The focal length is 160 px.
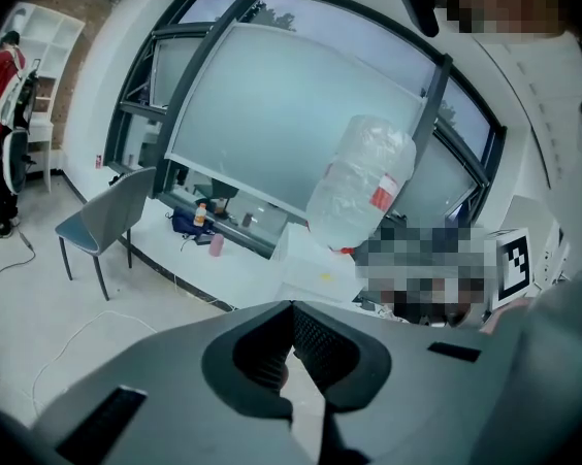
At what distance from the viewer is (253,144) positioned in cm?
96.0

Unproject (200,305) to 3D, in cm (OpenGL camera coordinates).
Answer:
(-63.2, -52.0, -96.4)

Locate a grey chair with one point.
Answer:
[106, 213]

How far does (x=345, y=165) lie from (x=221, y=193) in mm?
1110

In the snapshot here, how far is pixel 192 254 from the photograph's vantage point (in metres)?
0.871

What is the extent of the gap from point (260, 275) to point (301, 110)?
3.651ft

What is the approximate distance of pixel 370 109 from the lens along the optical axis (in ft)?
2.641

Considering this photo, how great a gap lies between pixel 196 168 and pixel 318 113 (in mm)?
965

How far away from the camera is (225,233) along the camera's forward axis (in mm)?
1140

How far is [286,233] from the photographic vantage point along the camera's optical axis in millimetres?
593

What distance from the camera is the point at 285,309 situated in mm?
97

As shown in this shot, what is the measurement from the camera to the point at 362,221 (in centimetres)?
44.4

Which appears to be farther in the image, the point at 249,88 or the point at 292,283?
the point at 249,88

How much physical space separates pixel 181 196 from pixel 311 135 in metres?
1.227

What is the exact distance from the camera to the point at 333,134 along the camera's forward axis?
898mm

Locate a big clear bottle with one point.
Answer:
[361, 183]

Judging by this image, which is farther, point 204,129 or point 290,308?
point 204,129

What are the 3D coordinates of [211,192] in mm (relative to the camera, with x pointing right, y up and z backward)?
(-688, 340, -1232)

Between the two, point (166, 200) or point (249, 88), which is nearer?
point (249, 88)
